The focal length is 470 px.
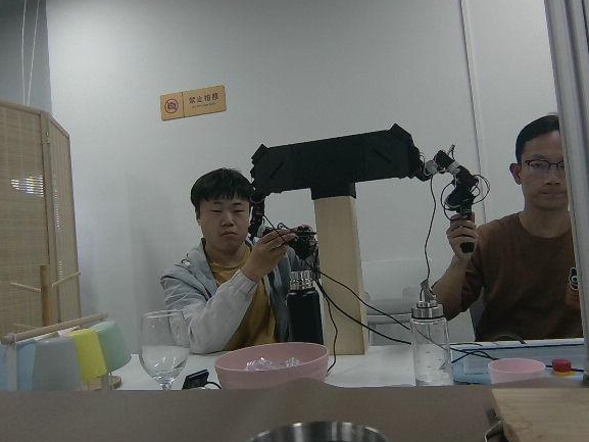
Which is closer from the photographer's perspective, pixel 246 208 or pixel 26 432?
pixel 26 432

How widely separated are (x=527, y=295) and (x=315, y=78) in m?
1.65

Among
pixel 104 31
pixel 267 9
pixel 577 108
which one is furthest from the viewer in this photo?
pixel 104 31

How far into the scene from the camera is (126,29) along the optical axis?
9.249ft

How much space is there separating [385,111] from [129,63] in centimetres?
152.5

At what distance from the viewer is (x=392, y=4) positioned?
2.45m

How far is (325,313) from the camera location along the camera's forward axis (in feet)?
3.88

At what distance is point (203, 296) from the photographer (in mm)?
1435

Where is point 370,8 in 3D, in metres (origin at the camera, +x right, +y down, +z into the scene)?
(0.396, -1.113, 2.479)

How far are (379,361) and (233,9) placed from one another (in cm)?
225.3

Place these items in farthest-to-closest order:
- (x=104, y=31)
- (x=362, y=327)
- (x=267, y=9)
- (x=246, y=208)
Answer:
1. (x=104, y=31)
2. (x=267, y=9)
3. (x=246, y=208)
4. (x=362, y=327)

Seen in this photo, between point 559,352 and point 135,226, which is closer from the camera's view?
point 559,352

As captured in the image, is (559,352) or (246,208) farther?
(246,208)

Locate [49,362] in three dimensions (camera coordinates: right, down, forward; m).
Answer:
(-0.392, 0.227, 0.767)

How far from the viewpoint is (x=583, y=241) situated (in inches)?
19.29

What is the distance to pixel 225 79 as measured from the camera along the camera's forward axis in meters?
2.66

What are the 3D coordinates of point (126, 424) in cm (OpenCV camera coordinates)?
(-18.2, 22.0, 51.7)

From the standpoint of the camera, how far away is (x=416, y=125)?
94.47 inches

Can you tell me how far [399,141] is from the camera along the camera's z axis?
1145 mm

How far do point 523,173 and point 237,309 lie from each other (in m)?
0.85

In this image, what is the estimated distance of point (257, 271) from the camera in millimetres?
1279

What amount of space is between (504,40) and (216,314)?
6.445 feet

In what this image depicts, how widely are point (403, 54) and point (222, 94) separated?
3.286 ft
